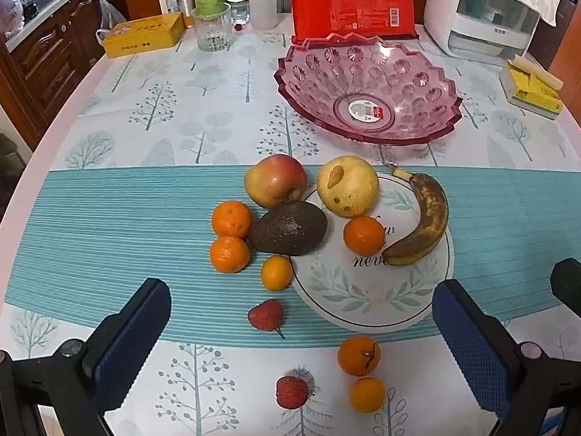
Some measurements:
Which side edge of the image is the brown-spotted banana close to, left or right? Right.
After flipping this image so top swaps with bottom, is the yellow box at pixel (153, 32) on the left or right? Left.
Which side of the brown-spotted banana would I tap, left or right as seen in the image, to move it closer to the dark avocado? Right.
With two side-by-side cameras at this spot, which would have the bigger pixel offset between views: the brown-spotted banana or the red package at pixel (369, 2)? The brown-spotted banana.
